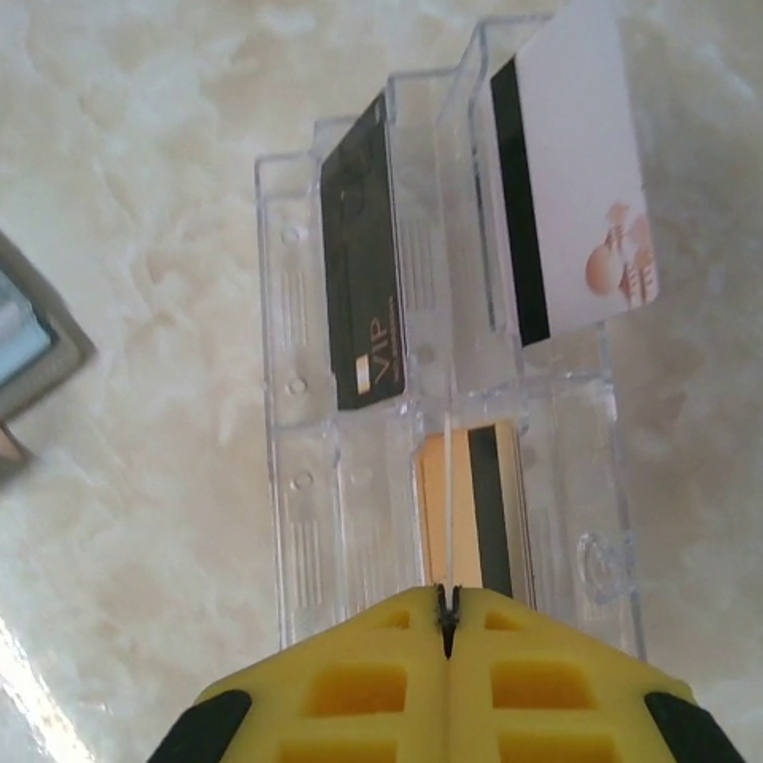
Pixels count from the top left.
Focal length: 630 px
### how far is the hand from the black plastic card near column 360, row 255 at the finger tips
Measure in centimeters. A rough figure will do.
13 centimeters

